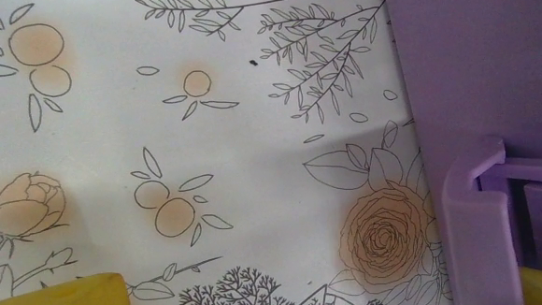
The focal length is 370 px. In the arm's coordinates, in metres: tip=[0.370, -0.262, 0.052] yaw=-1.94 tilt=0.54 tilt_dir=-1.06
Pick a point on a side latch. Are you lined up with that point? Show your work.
Side latch: at (486, 248)
Where the gripper would land: (273, 251)
Offset right in the picture ≈ 0.030 m
Offset up in the picture ≈ 0.015 m
Picture right, in the arm's axes = (cos(yaw), sin(yaw)) = (cos(-1.94), sin(-1.94)) = (-0.361, -0.933)
Picture up, in the arm's axes = (-sin(yaw), cos(yaw)) = (0.933, -0.361)
Move = offset right × picture right + offset up × picture up = 0.030 × (-0.361, -0.933) + 0.015 × (0.933, -0.361) = (0.003, -0.033) m
Target = tip + move = (0.370, -0.262) + (0.003, -0.033) = (0.373, -0.295) m
Distance to move = √(0.003² + (-0.033)²) = 0.033 m
Lined up (within 0.02 m)? 0.033 ≥ 0.02, so no
